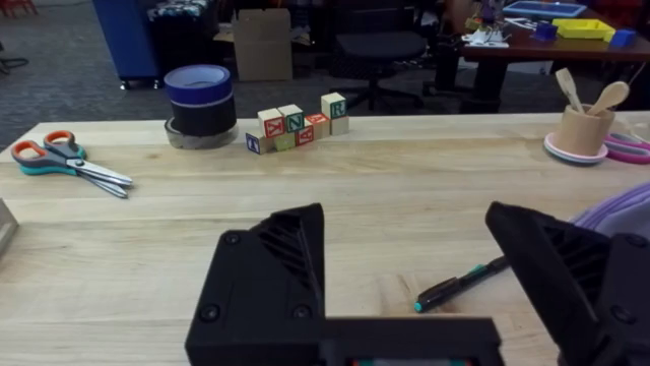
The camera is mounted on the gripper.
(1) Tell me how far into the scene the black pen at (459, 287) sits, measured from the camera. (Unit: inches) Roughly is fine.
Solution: 14
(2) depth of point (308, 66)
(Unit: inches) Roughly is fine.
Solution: 136
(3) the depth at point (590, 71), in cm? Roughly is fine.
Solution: 311
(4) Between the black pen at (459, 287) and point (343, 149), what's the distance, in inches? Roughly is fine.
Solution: 11
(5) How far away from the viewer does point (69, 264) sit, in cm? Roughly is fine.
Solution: 39
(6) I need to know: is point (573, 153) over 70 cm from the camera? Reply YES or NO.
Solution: NO.
